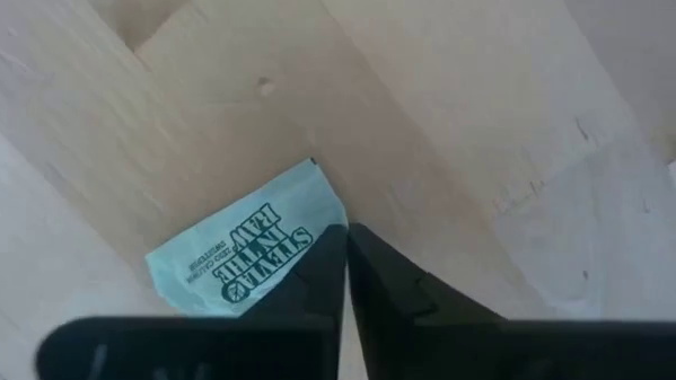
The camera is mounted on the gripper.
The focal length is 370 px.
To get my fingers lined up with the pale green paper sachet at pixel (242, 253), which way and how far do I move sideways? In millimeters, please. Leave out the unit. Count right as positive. -32
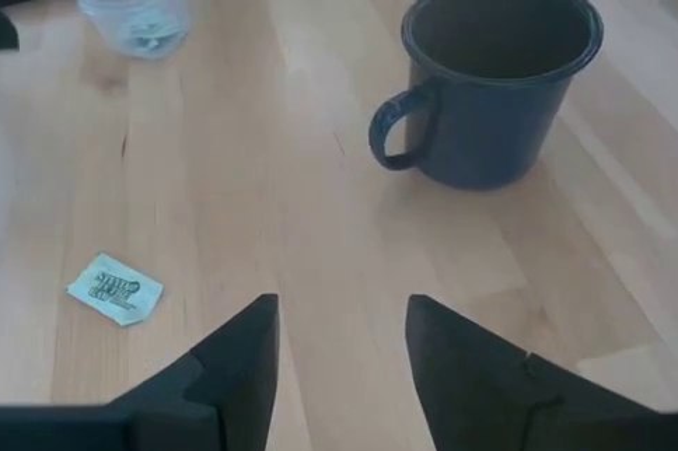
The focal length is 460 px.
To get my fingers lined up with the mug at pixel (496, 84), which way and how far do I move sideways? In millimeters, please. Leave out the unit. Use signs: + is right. 86
